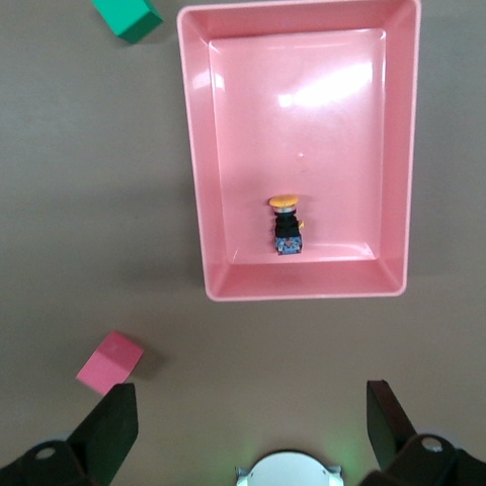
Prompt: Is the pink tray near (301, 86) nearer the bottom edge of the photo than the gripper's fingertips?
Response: no

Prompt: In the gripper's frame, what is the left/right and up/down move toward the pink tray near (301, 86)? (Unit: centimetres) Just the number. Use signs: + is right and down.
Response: [4.4, -22.0]

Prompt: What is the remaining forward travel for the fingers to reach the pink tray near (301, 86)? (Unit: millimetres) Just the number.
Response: 358

